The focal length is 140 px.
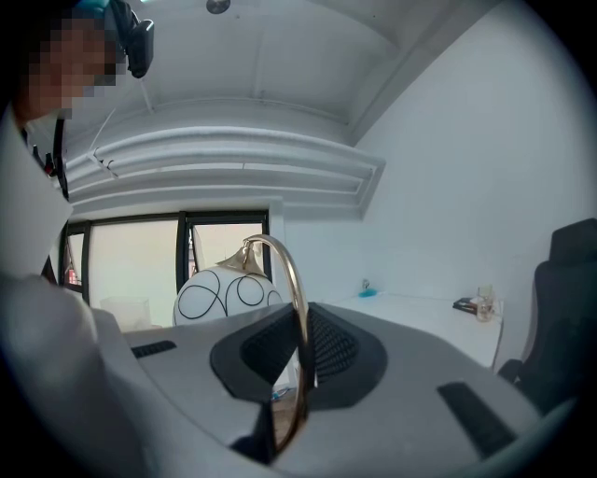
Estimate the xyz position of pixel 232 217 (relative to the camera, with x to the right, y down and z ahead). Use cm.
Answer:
(-68.7, -18.7, 134.8)

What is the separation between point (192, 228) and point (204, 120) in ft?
3.892

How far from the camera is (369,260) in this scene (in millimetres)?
1436

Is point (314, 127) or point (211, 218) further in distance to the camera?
point (314, 127)

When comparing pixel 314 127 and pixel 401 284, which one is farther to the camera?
pixel 314 127

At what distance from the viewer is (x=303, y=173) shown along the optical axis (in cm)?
128.6

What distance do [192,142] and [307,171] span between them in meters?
0.982

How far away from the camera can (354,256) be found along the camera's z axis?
4.715ft

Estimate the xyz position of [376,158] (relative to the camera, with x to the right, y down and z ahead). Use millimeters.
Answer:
(704, -723, 1116)

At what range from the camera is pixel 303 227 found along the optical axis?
1328mm

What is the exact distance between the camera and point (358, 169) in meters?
1.273

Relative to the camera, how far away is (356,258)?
144.3 cm

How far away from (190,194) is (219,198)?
0.948 ft

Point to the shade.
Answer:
(223, 293)

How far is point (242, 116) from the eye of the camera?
1.236m

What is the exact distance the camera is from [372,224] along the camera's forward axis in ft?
4.525

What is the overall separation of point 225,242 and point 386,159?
177.5 centimetres

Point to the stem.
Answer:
[295,307]

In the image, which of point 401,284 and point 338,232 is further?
point 338,232
